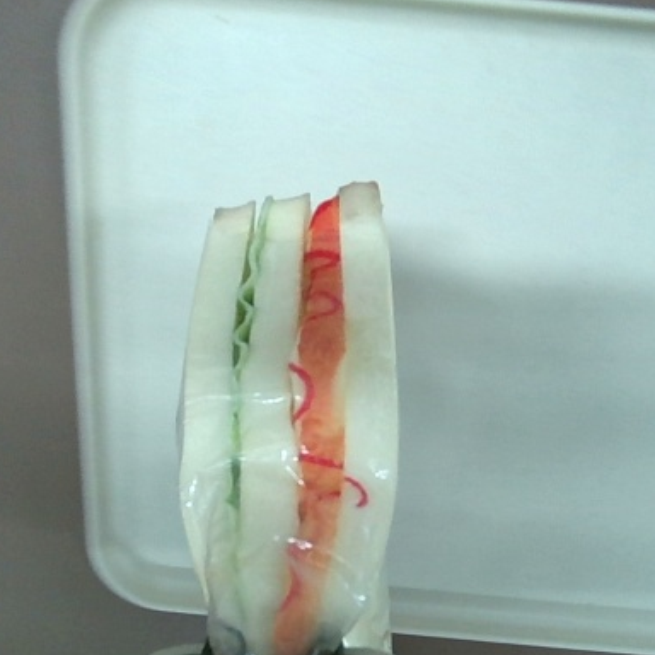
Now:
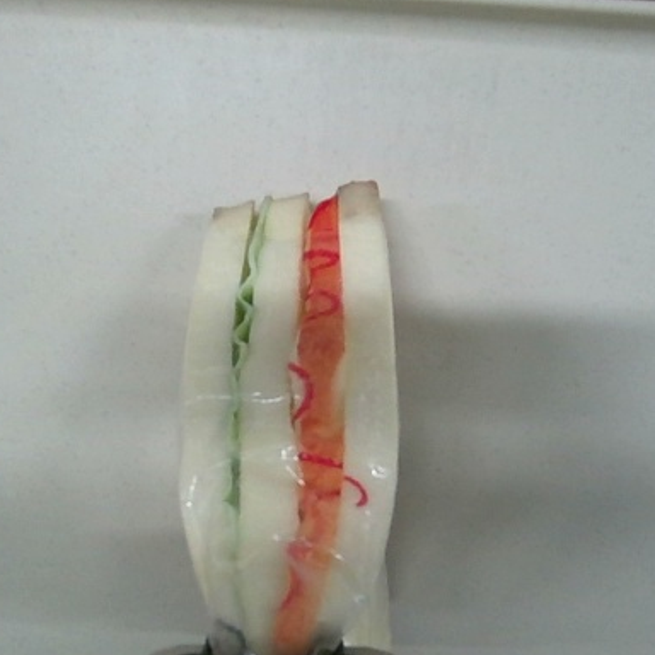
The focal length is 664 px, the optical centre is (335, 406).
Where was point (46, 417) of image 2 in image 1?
hidden
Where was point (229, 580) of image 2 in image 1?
moved
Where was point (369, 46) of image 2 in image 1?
[619, 53]
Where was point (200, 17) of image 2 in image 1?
[490, 25]
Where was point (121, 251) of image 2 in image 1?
[400, 205]
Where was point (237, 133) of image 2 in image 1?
[505, 117]
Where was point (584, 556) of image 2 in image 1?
out of view
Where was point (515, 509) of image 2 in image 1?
out of view
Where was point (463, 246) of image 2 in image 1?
out of view
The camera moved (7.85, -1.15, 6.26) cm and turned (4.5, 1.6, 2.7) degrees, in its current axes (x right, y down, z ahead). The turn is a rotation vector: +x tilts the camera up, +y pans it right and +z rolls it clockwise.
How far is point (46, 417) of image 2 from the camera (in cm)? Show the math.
In image 1: hidden, so can't triangulate
Depth by eye: about 21.3 cm
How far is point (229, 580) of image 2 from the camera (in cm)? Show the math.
In image 1: it moved, so can't triangulate
Depth by eye: about 12.6 cm
